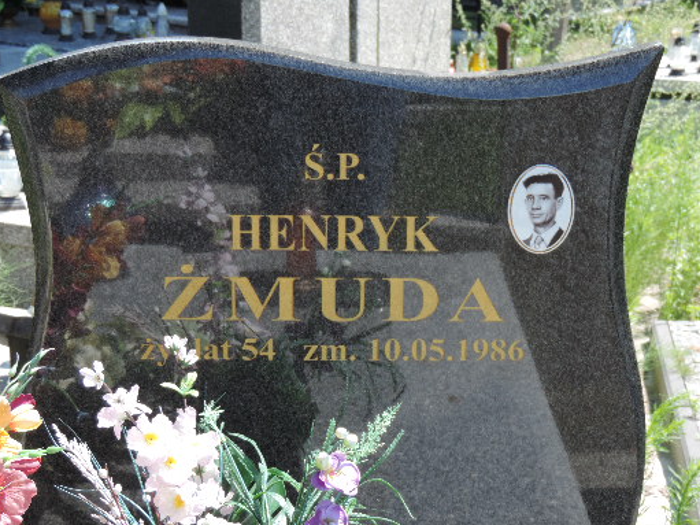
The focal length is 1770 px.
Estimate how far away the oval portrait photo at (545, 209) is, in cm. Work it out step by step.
Endpoints: (541, 164), (541, 253)
True size ≈ 12.0 cm
Apparent size = 253 - 164 = 89 px
Distance = focal length · true size / apparent size = 1770 · 12.0 / 89 = 238.7 cm
